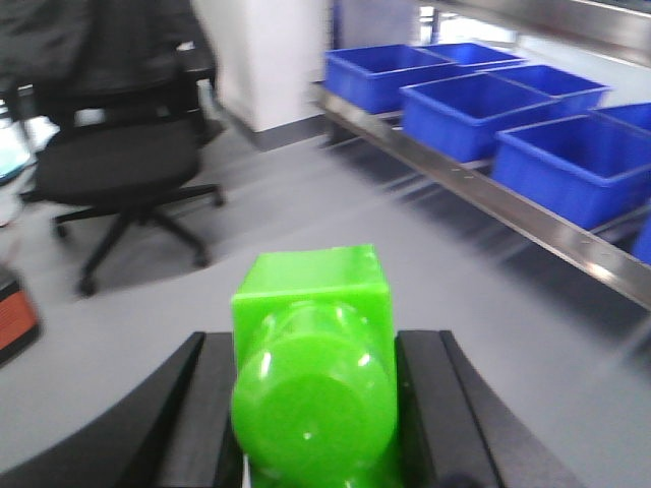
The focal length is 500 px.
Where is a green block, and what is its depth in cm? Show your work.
Position in the image: (315, 397)
Endpoints: (238, 368), (395, 366)
Size in the image = √((395 - 238)² + (368 - 366)²) = 157 px
Physical size ≈ 2.7 cm
Distance from the camera = focal length × physical size / size in the image = 500 × 2.7 / 157 = 8.6 cm
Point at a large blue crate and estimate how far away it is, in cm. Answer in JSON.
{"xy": [597, 183], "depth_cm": 125.2}
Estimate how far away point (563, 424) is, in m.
1.27
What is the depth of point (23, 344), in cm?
146.0
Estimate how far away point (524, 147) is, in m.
1.39
